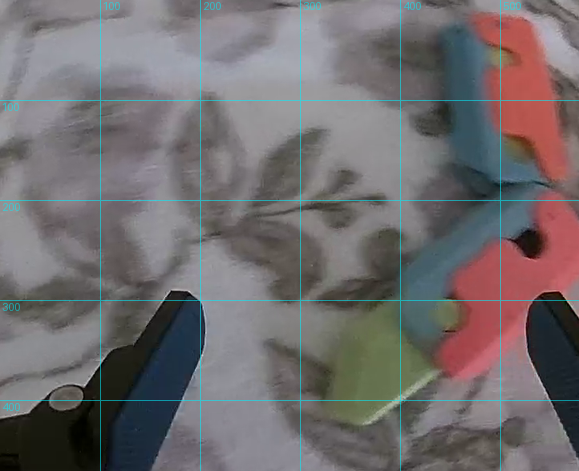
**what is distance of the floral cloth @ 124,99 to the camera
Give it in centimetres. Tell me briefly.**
Looks like 17.7 cm.

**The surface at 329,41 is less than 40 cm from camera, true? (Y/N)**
Y

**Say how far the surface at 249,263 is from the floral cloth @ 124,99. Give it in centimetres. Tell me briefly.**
Around 7.9 cm, point to point.

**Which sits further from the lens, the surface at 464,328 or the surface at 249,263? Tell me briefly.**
The more distant is the surface at 249,263.

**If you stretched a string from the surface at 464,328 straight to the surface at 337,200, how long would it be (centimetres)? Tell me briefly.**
Roughly 6.2 cm.

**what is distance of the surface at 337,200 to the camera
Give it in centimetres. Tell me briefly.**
About 17.0 cm.

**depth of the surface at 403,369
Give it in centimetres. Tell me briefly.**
The depth is 14.6 cm.

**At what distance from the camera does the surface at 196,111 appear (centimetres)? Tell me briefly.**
Close to 17.6 cm.

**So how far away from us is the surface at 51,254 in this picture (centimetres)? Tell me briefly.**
I'd say 16.5 cm.

